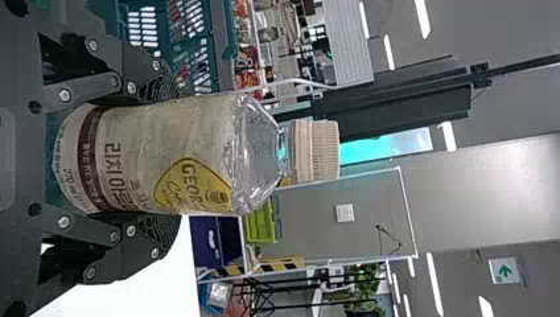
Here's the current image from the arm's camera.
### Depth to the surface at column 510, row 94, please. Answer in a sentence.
The estimated depth of the surface at column 510, row 94 from the camera is 2.47 m.

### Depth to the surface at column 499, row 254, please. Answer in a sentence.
The estimated depth of the surface at column 499, row 254 from the camera is 2.69 m.

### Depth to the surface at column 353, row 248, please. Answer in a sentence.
The estimated depth of the surface at column 353, row 248 from the camera is 2.00 m.

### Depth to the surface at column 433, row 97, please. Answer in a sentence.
The estimated depth of the surface at column 433, row 97 from the camera is 1.42 m.

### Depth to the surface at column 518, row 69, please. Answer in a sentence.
The estimated depth of the surface at column 518, row 69 from the camera is 1.27 m.

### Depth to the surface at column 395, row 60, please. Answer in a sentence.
The estimated depth of the surface at column 395, row 60 from the camera is 5.41 m.

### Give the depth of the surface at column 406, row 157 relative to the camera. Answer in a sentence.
The range from the camera to the surface at column 406, row 157 is 2.04 m.

